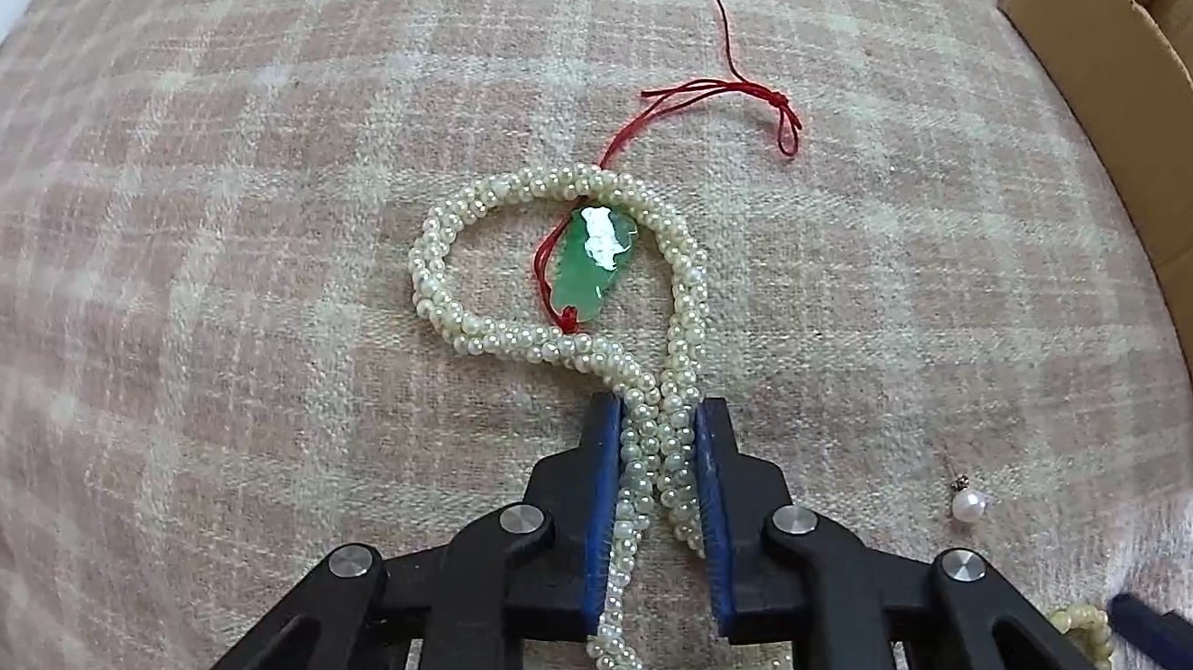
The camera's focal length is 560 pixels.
I'm curious how wide the green jade pendant is.
Answer:
0.6 inches
Guess how far the green jade pendant is from the lens.
Answer:
5.2 inches
